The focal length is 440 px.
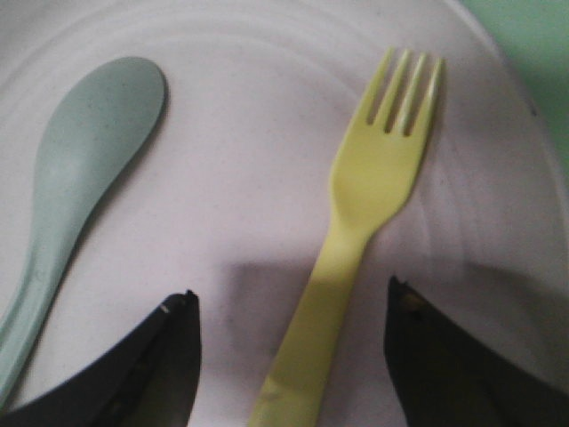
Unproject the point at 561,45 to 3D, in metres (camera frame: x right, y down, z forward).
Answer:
(0.090, -0.051, 0.142)

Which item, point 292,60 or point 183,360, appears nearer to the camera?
point 183,360

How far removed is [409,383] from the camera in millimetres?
98

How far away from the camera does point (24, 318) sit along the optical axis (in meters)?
0.157

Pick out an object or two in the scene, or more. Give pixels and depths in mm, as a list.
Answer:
- green spoon [81,170]: 148 mm
- yellow fork [356,223]: 137 mm

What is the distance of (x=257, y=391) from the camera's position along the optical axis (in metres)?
0.147

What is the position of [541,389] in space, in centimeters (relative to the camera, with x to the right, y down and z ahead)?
(4.1, 2.9, 6.9)

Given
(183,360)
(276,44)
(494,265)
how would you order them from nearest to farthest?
(183,360) < (494,265) < (276,44)

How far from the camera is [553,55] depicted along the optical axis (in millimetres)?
142

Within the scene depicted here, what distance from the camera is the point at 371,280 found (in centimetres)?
14.5

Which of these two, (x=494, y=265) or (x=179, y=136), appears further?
(x=179, y=136)

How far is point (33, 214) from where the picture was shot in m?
0.154

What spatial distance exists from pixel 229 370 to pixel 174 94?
98 mm

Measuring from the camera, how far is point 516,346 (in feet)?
0.412

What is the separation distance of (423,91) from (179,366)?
0.107 meters

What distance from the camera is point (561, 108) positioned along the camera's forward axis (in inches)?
5.50

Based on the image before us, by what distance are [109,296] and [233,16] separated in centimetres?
10.7

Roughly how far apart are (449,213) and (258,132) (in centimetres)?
6.9
